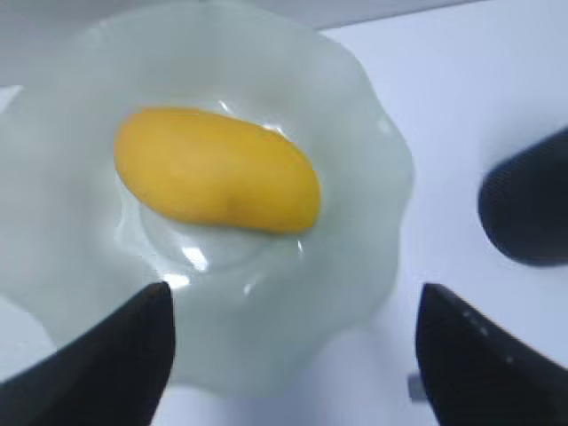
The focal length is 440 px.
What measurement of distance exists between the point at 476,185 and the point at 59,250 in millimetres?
247

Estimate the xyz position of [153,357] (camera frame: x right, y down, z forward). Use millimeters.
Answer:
(-31, 38, 105)

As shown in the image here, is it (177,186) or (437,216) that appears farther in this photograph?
(437,216)

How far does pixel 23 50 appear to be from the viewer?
0.250m

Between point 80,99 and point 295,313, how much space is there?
0.165 metres

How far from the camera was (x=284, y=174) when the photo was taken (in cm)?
22.3

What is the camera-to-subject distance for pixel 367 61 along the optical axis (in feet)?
0.987

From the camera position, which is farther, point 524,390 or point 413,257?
point 413,257

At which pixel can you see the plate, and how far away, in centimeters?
[374, 177], 23.9 centimeters

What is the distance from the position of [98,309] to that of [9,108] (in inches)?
4.32

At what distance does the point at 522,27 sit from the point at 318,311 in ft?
0.823

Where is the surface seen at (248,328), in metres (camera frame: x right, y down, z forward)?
(-0.019, 0.072, 0.239)

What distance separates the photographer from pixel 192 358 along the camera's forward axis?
22.8 centimetres

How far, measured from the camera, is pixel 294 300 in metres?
0.247

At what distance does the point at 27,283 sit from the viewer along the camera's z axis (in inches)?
8.02

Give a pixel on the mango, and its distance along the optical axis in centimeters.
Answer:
(216, 181), 21.5 centimeters

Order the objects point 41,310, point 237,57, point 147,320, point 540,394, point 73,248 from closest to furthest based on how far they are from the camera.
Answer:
point 540,394 → point 147,320 → point 41,310 → point 73,248 → point 237,57

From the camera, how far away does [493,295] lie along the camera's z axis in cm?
26.7

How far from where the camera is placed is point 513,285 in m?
0.269
